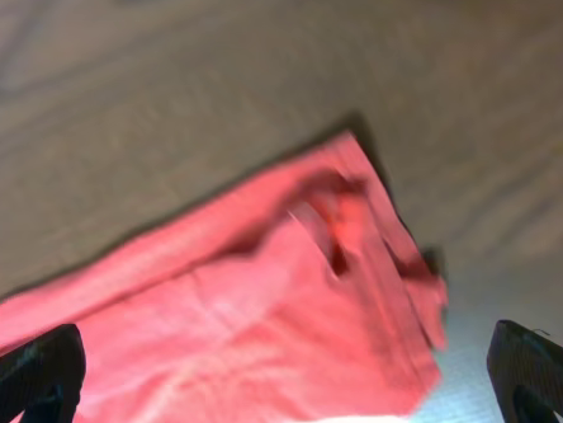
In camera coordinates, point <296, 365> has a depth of 11 in.
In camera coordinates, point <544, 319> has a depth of 10 in.
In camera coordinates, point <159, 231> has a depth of 12 in.
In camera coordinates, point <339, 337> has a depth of 11 in.
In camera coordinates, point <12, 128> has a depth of 12 in.
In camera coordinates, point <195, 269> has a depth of 11 in.
